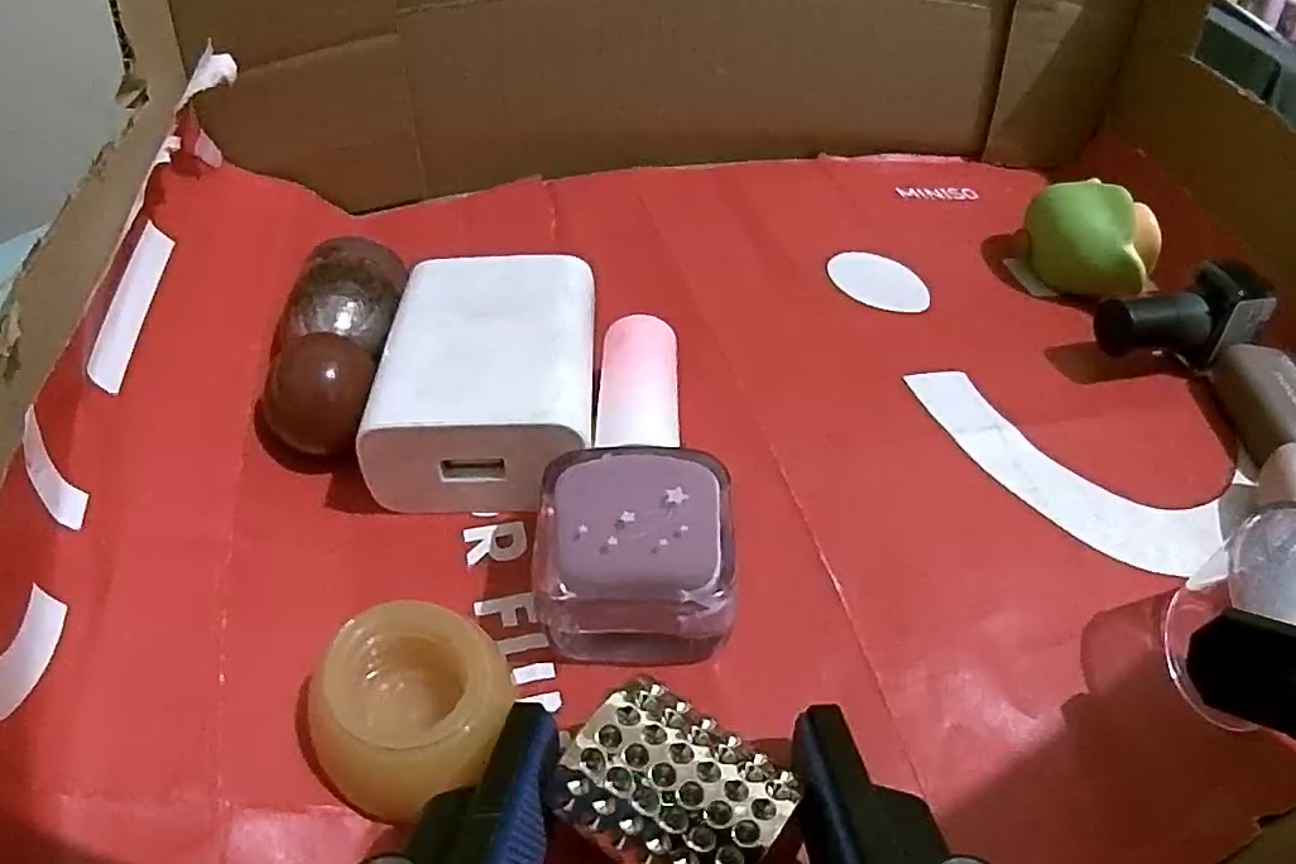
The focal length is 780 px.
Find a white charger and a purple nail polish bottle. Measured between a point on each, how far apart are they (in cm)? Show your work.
White charger: at (481, 380), depth ≈ 14.5 cm
Purple nail polish bottle: at (637, 550), depth ≈ 13.0 cm
Difference across the image ≈ 4.4 cm
Depth difference = 14.5 - 13.0 = 1.5 cm
Straight-line distance = sqrt(difference across the image^2 + depth difference^2) = sqrt(4.4^2 + 1.5^2) = 4.6 cm
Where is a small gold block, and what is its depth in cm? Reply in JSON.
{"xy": [673, 809], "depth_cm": 10.0}
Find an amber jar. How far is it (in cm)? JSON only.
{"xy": [407, 701], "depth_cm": 11.8}
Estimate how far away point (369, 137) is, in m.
0.21
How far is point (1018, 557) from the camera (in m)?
0.16
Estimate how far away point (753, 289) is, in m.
0.21
